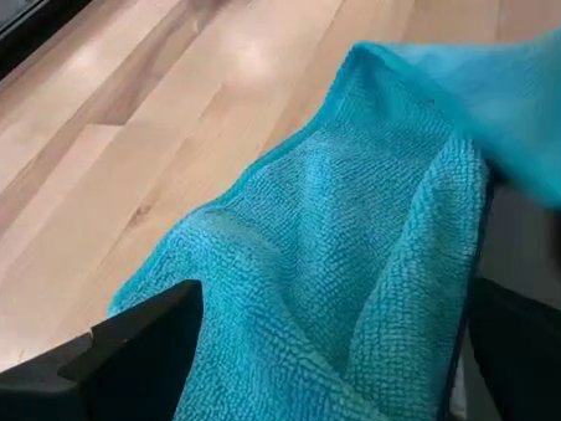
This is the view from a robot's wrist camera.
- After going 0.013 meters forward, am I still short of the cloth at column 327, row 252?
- yes
